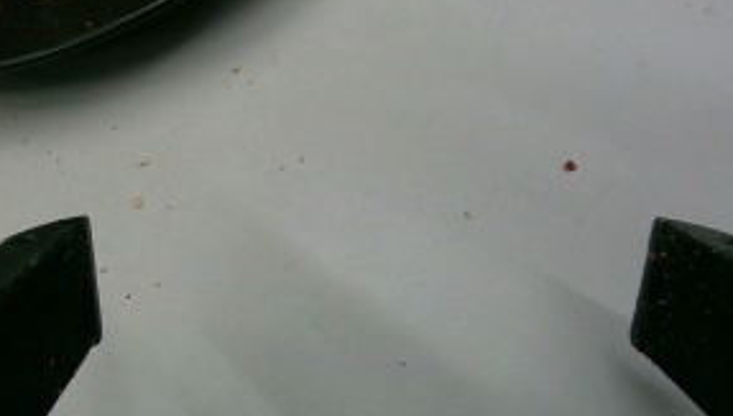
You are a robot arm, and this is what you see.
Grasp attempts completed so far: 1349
Looking at this photo, what's the depth of the spot at pixel (162, 24) (mm)? Roughly is fine. Reply in plain English.
Answer: The z-distance from the camera to the spot at pixel (162, 24) is 179 millimeters.
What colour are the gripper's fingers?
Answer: The gripper's fingers are black.
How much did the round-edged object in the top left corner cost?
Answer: The photo can't tell that.
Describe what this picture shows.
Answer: Two dark gripper fingers reach in over a pale surface scattered with small crumbs and a tiny reddish speck, with part of a dark, curved-edged object at the top left.
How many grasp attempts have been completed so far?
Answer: 1349 grasp attempts.
